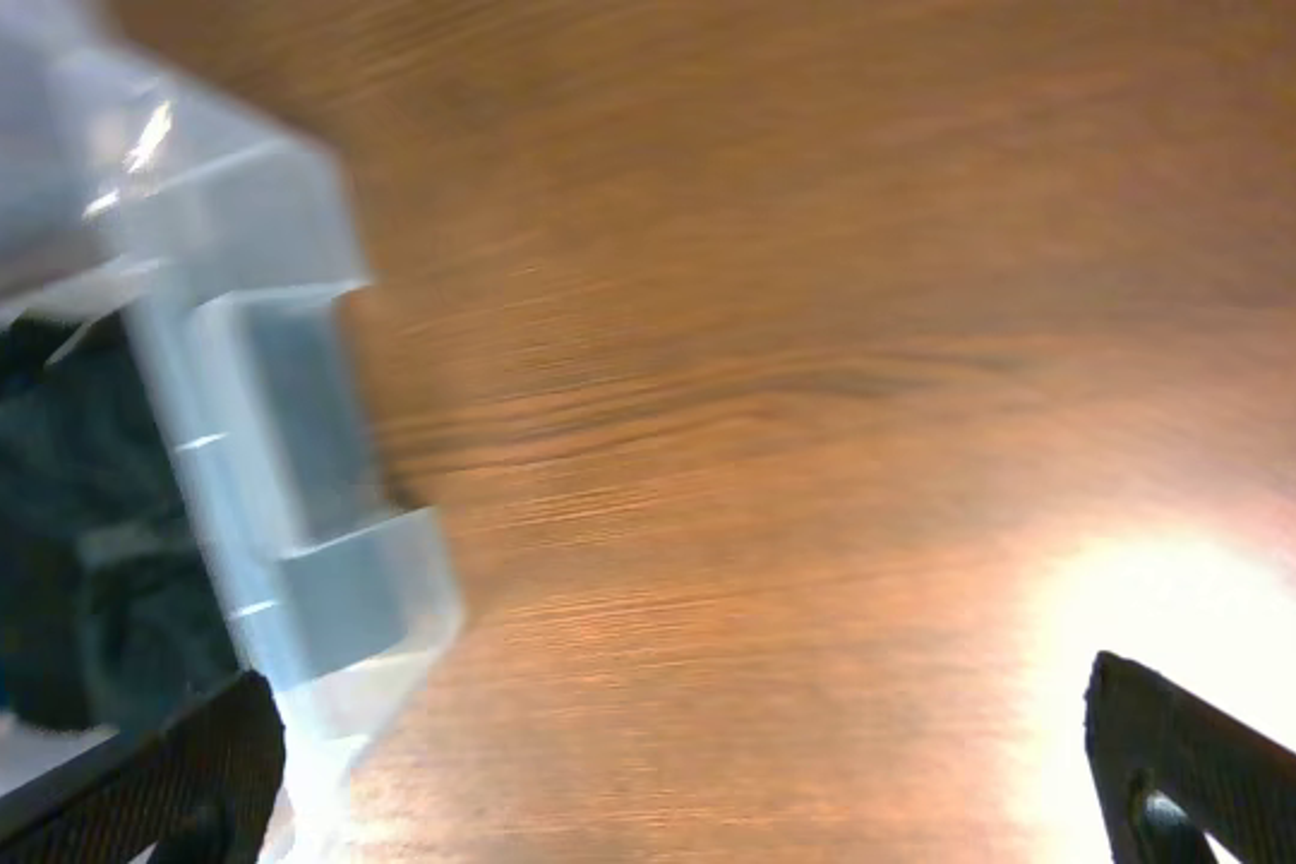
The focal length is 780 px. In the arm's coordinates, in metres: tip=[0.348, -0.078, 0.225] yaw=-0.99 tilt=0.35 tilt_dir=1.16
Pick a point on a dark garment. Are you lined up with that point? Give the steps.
Dark garment: at (111, 644)
Going straight down, the gripper lands at: (763, 437)
Gap right in the image ≈ -0.274 m
Gap up in the image ≈ -0.094 m
Image right, in the arm's axes = (cos(yaw), sin(yaw)) = (cos(-0.99), sin(-0.99)) = (0.549, -0.836)
Image up, in the arm's axes = (-sin(yaw), cos(yaw)) = (0.836, 0.549)
Move = gap right * image right + gap up * image up = -0.274 * (0.549, -0.836) + (-0.094) * (0.836, 0.549) = (-0.229, 0.177) m
New position = tip + move = (0.348, -0.078) + (-0.229, 0.177) = (0.119, 0.099) m
Length of the move = sqrt((-0.229)^2 + 0.177^2) = 0.289 m
Lined up (within 0.02 m)? 0.289 >= 0.02, so no
